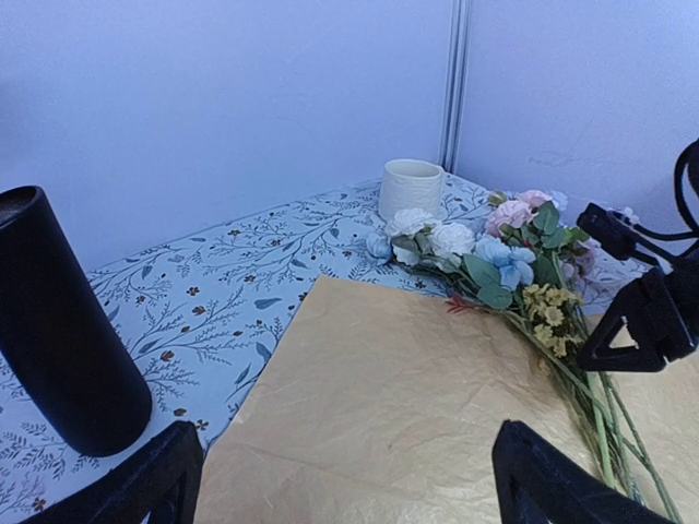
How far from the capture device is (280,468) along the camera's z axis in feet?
0.81

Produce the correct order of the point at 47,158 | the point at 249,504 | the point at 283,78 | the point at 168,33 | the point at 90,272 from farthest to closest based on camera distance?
1. the point at 283,78
2. the point at 90,272
3. the point at 168,33
4. the point at 47,158
5. the point at 249,504

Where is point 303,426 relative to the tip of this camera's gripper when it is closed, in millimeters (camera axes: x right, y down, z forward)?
(-36, 89, 193)

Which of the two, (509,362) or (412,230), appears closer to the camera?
(509,362)

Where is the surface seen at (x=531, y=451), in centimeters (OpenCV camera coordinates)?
(4.4, 4.6, 7.3)

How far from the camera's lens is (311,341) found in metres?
0.37

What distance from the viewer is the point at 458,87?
0.75 meters

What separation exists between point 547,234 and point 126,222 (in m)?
0.58

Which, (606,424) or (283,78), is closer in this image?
(606,424)

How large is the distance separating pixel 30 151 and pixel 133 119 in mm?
149

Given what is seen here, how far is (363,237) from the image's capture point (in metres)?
0.55

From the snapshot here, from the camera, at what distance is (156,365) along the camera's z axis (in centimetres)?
33.5

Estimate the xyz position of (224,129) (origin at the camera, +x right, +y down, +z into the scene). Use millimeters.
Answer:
(-180, -189, 509)

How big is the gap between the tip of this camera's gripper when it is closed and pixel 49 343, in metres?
0.21

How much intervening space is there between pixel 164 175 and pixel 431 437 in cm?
47.2

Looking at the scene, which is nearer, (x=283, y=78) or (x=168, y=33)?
(x=168, y=33)

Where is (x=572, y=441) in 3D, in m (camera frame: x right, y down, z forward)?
(0.200, 0.163, 0.259)

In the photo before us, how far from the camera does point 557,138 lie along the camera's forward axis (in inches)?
24.73

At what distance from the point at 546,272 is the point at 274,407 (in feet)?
1.05

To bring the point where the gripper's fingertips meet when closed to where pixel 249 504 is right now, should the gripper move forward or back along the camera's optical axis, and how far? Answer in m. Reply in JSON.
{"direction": "forward", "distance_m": 0.127}

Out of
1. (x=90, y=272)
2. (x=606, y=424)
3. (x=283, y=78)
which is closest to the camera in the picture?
(x=606, y=424)

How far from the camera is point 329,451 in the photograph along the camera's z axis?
0.27 metres

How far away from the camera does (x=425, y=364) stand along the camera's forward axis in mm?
349

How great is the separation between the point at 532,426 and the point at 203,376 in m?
0.31

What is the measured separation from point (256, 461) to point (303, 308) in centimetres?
19.1

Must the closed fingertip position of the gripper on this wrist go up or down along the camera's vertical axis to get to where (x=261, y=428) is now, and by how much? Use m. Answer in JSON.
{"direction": "down", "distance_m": 0.089}

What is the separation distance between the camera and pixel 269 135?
561 mm
